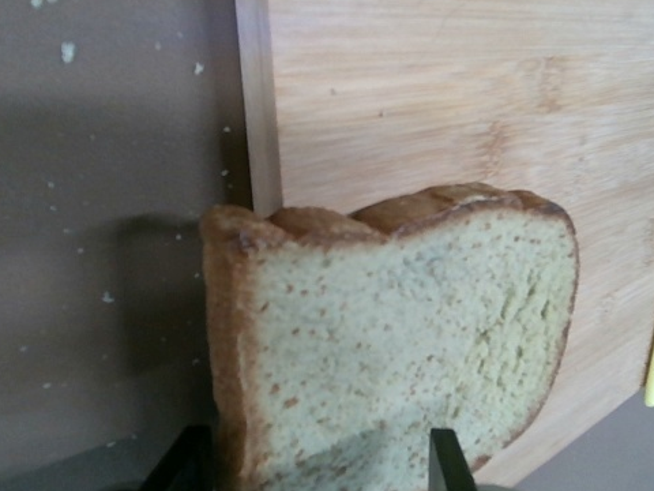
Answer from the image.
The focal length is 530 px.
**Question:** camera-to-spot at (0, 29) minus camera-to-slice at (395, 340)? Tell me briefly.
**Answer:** Just about -0.036m.

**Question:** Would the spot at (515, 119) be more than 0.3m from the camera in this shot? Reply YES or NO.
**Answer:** NO

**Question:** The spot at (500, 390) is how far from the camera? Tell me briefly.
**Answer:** Somewhere near 0.181m.

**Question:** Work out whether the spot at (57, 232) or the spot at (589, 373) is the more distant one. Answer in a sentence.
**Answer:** I think the spot at (589, 373).

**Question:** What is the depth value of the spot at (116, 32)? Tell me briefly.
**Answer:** Around 0.117m.

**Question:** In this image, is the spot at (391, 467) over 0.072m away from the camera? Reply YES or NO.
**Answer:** YES

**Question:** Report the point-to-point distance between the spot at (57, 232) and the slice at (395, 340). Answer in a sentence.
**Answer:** I'd say 0.087m.

